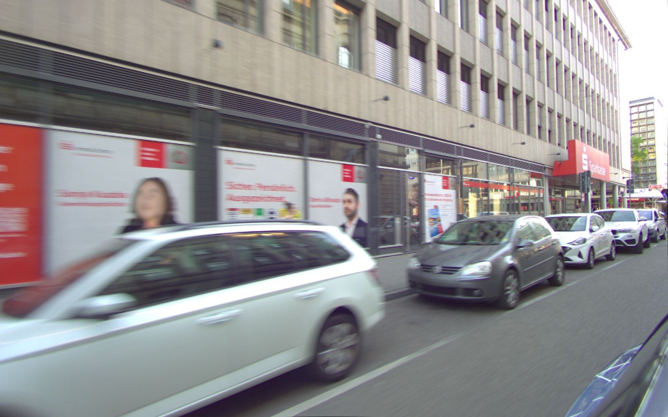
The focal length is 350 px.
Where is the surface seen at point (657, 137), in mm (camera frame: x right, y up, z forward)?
(53066, 10420, 55924)

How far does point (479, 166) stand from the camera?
16179mm

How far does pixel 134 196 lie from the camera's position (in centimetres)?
632

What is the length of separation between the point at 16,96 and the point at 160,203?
3231 mm

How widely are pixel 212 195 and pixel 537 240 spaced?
6.41m

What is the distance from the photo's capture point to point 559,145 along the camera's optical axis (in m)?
21.5

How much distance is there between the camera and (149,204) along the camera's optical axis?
651cm

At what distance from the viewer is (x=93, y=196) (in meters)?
5.93

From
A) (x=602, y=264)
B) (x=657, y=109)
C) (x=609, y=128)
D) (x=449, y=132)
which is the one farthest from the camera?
(x=657, y=109)

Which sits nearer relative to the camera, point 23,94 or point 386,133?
point 23,94

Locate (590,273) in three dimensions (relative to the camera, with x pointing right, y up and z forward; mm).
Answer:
(6245, -1584, 8265)

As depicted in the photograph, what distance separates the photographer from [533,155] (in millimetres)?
18708

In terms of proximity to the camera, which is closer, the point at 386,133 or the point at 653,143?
the point at 386,133

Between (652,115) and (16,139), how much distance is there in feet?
239

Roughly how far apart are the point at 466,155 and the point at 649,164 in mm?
58159

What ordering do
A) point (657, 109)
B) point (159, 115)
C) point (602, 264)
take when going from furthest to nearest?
point (657, 109) → point (602, 264) → point (159, 115)

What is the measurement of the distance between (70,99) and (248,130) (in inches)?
147

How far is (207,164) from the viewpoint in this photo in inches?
284

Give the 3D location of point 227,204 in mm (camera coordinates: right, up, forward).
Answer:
(-2221, 1, 7470)

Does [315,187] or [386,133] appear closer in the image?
[315,187]

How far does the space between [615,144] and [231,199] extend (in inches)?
1528

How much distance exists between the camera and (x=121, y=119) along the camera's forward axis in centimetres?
728

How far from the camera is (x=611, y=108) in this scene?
3157cm
